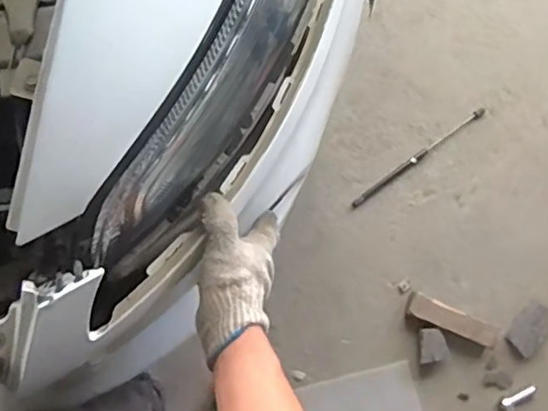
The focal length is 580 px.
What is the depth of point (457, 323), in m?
1.218
